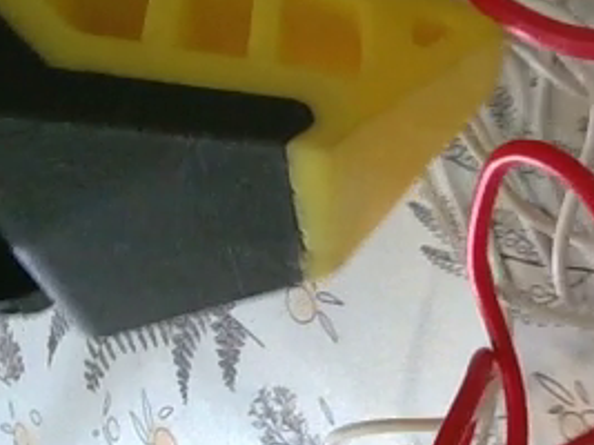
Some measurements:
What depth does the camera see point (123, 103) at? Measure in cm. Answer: 8.4 cm or so.
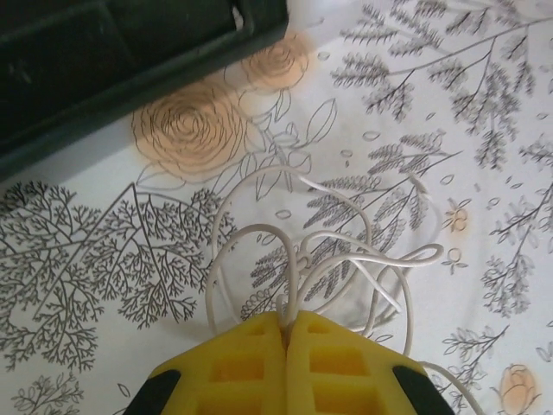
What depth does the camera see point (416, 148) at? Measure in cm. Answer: 13.6 cm or so.
